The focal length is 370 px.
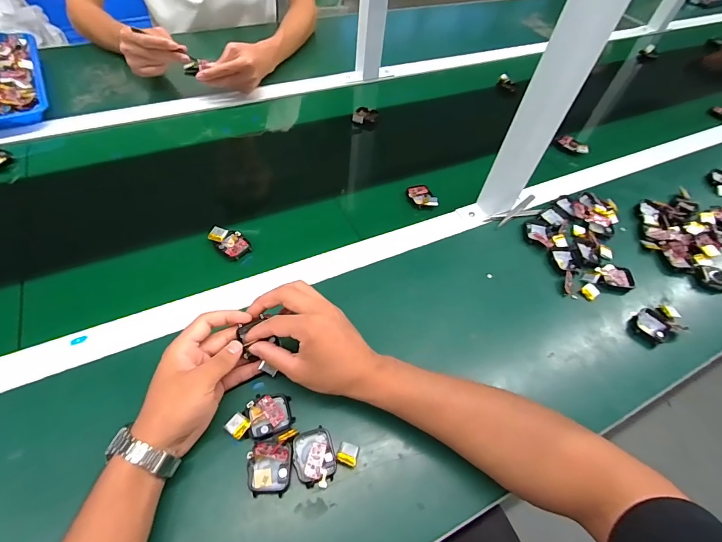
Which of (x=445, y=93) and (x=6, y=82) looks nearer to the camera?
(x=6, y=82)

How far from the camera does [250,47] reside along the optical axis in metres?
0.671

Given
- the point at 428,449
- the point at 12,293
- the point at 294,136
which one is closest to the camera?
the point at 428,449

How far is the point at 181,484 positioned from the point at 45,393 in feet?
0.563

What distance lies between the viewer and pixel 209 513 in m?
0.323

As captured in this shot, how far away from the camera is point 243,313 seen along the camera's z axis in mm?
368

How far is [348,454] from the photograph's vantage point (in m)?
0.357

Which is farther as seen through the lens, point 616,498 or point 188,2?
point 188,2

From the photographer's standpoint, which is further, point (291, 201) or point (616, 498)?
point (291, 201)

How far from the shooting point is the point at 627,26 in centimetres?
107.9

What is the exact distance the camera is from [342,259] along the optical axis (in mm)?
510

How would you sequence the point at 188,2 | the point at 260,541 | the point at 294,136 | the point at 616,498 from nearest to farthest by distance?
the point at 616,498
the point at 260,541
the point at 188,2
the point at 294,136

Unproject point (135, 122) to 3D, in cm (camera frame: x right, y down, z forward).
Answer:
(-41.1, -27.0, 67.4)

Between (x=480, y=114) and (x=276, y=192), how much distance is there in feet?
2.267

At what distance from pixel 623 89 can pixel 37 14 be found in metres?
1.914

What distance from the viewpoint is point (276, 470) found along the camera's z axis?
34.6cm

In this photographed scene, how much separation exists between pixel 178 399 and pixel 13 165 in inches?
20.29

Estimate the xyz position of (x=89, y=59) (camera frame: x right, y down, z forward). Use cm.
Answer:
(-55.1, -42.8, 75.0)

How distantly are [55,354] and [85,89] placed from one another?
536 millimetres

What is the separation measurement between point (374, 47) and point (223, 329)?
63.0 cm

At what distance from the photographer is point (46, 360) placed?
0.388m

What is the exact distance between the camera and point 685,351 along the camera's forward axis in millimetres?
455

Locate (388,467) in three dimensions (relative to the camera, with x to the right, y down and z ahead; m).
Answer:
(0.027, 0.192, 0.361)
